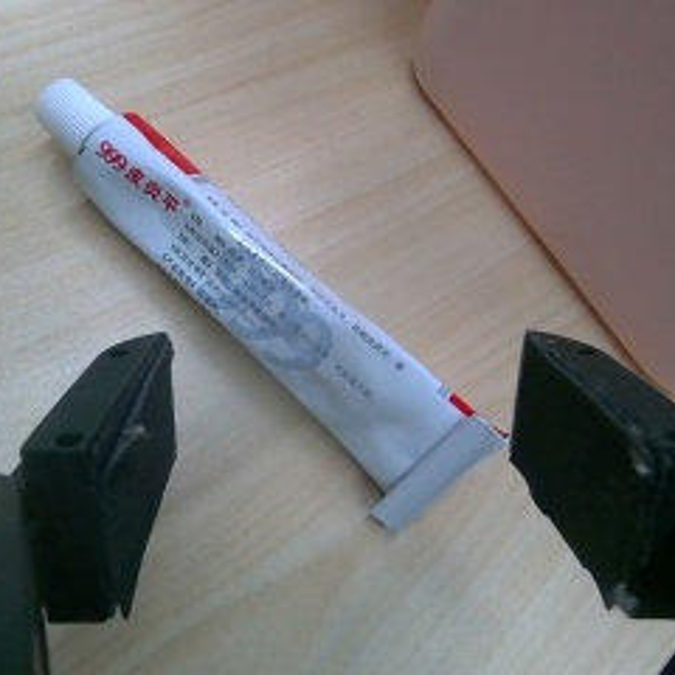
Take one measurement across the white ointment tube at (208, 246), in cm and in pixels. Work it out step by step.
Physical size ≈ 12.8 cm
Edge pixels: (48, 86), (448, 486)
Size in pixels = √((448 - 48)² + (486 - 86)²) = 566 px
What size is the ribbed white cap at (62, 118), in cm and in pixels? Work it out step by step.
Physical size ≈ 1.4 cm
Edge pixels: (48, 134), (88, 91)
Size in pixels = √((88 - 48)² + (134 - 91)²) = 59 px
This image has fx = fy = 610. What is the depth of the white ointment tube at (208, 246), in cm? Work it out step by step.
Distance from the camera = focal length × physical size / size in pixels = 610 × 12.8 / 566 = 13.8 cm
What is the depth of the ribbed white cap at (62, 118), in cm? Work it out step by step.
Distance from the camera = focal length × physical size / size in pixels = 610 × 1.4 / 59 = 14.5 cm
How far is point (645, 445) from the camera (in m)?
0.068
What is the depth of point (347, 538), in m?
0.142
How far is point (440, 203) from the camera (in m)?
0.185
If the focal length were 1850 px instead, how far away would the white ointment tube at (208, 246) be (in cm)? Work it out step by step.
Distance from the camera = focal length × physical size / size in pixels = 1850 × 12.8 / 566 = 41.8 cm
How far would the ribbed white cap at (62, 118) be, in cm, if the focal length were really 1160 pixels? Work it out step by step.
Distance from the camera = focal length × physical size / size in pixels = 1160 × 1.4 / 59 = 27.5 cm
